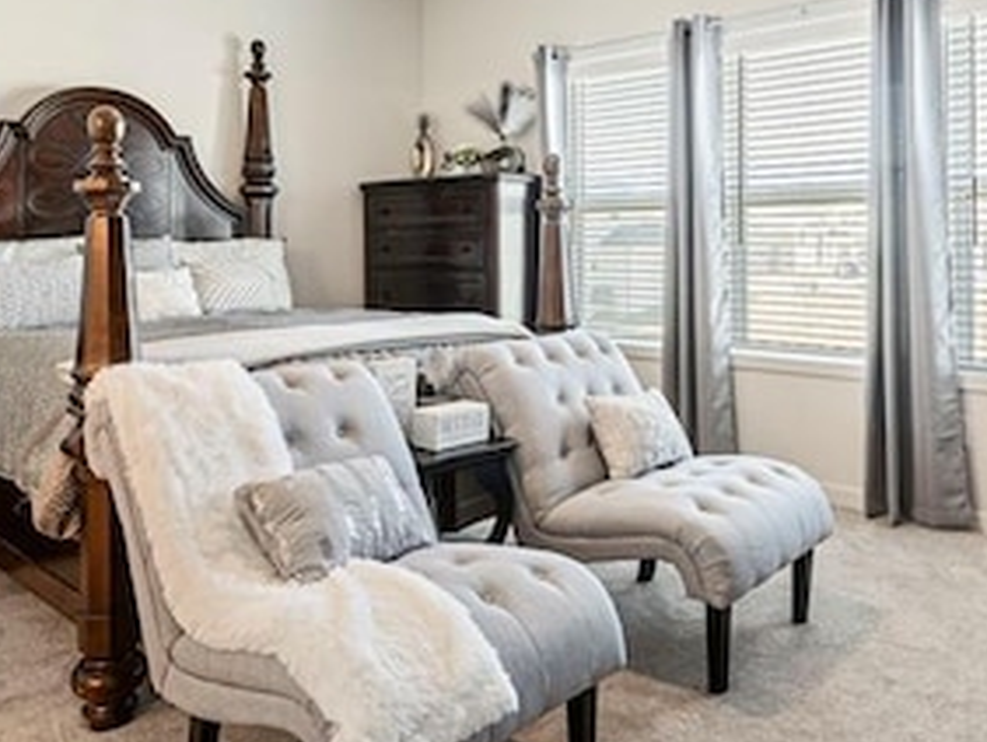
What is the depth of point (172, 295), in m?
4.289
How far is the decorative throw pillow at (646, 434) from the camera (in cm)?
302.9
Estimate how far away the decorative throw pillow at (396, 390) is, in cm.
310.4
